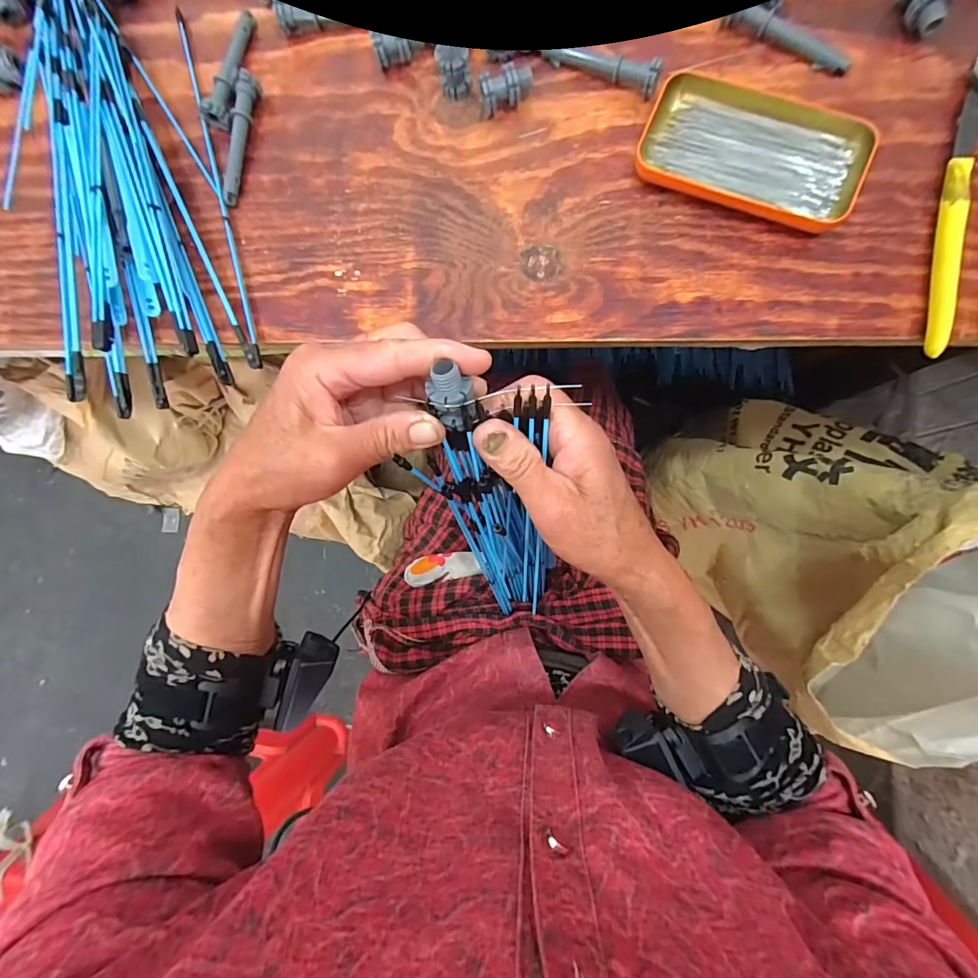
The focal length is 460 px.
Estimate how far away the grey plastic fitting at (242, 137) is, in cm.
35.8
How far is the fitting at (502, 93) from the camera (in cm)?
33.6
